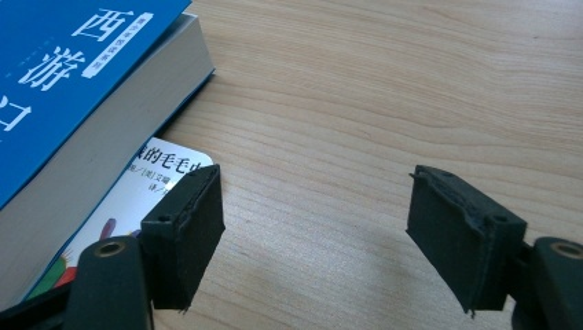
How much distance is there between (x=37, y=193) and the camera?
0.111 m

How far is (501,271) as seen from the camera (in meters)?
0.067

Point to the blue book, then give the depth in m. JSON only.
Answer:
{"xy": [62, 68], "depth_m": 0.135}

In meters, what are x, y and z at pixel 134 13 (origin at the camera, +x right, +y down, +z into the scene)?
(-0.079, -0.077, 0.150)

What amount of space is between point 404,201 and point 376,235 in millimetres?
22

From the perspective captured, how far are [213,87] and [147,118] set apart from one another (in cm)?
5.0

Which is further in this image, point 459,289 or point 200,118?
point 200,118

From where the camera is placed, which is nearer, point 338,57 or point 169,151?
point 169,151

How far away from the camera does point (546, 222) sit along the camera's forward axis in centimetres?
12.4

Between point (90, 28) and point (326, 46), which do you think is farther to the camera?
point (326, 46)

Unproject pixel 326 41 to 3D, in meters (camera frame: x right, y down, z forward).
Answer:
(0.024, -0.081, 0.195)

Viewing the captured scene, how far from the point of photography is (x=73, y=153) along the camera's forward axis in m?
0.118

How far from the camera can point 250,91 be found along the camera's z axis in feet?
0.590

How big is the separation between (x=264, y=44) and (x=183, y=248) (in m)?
0.167

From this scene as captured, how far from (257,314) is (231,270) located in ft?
0.070

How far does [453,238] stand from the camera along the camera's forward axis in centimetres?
7.7

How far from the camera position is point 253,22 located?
21.2cm

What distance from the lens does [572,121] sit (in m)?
0.146
